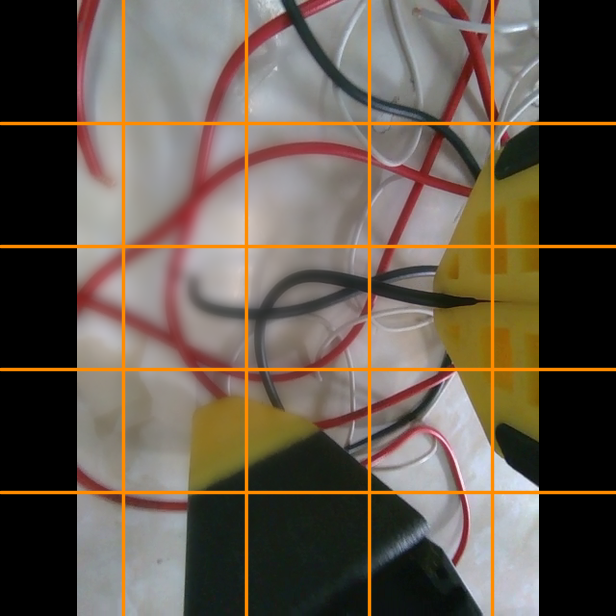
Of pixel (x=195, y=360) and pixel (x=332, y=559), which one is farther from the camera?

pixel (x=195, y=360)

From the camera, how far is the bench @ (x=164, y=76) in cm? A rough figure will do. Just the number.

11

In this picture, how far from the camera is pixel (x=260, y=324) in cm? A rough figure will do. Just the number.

13

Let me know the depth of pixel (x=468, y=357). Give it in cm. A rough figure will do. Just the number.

7

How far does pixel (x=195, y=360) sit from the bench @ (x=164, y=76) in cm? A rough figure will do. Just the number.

9

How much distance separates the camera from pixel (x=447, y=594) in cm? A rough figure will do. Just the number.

9

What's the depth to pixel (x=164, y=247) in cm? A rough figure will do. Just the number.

12

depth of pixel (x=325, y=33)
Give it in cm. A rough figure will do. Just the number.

11

